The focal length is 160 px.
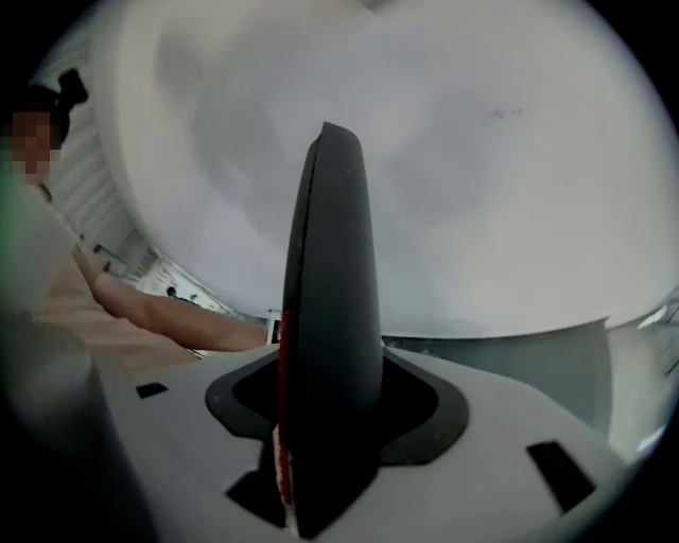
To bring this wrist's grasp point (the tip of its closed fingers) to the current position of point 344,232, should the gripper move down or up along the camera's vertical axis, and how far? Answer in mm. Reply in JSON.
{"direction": "up", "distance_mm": 76}

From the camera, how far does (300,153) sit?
0.29 meters

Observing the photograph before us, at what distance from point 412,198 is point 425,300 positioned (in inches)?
17.13

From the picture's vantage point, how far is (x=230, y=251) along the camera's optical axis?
2.525 feet

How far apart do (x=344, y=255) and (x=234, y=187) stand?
0.51 m

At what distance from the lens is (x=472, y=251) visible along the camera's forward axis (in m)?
0.34

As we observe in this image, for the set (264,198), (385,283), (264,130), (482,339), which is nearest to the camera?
(264,130)

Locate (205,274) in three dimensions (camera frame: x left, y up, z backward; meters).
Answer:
(1.205, -0.044, -1.191)

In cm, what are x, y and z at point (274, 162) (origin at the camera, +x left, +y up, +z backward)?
(15.3, 25.0, -32.0)

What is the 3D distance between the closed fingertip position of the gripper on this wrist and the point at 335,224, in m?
0.08

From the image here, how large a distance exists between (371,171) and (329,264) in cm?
27.8

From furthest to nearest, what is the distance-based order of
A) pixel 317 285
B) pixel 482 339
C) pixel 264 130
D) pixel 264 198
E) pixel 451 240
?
pixel 482 339
pixel 264 198
pixel 451 240
pixel 264 130
pixel 317 285

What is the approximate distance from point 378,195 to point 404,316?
0.63m

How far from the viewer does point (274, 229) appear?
1.714ft

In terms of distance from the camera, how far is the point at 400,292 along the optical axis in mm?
586

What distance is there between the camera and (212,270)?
1104 millimetres

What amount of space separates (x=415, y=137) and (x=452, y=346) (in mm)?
1175

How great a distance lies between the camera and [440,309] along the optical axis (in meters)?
0.60

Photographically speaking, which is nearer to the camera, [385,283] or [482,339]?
[385,283]

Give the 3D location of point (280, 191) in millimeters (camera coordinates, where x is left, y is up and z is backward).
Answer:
(155, 206, -385)

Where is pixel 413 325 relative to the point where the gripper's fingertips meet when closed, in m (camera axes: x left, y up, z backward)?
(-0.413, -0.255, -0.703)

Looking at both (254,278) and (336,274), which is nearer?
(336,274)

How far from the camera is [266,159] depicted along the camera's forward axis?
31.5 centimetres

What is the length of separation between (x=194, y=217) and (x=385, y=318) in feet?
3.70

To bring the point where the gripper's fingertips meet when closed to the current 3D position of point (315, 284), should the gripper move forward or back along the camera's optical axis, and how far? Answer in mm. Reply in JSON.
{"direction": "back", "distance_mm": 24}

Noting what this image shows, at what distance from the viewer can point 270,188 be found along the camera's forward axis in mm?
384

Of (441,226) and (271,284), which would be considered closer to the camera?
(441,226)
